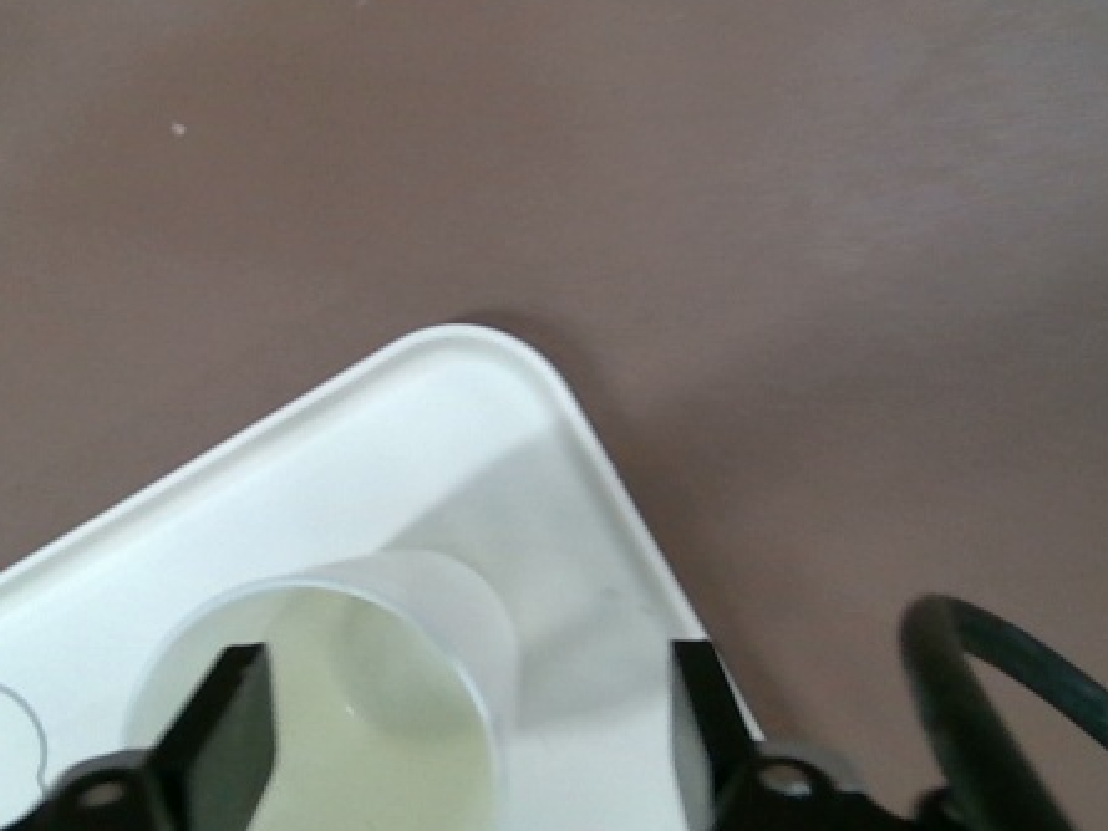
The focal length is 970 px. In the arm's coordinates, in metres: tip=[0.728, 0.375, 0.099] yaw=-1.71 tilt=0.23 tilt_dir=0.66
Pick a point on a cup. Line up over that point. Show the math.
Cup: pixel (394, 648)
Where the gripper would land: (549, 565)
Offset right in the picture ≈ -0.041 m
Offset up in the picture ≈ -0.021 m
Picture right, in the arm's axes = (cos(yaw), sin(yaw)) = (cos(-1.71), sin(-1.71)) = (-0.139, -0.990)
Picture up, in the arm's axes = (-sin(yaw), cos(yaw)) = (0.990, -0.139)
Move = offset right × picture right + offset up × picture up = -0.041 × (-0.139, -0.990) + (-0.021) × (0.990, -0.139) = (-0.015, 0.044) m
Target = tip + move = (0.728, 0.375) + (-0.015, 0.044) = (0.713, 0.419) m
Length of the move = √((-0.015)² + 0.044²) = 0.046 m
Lined up already (within 0.02 m)? 0.046 ≥ 0.02, so no
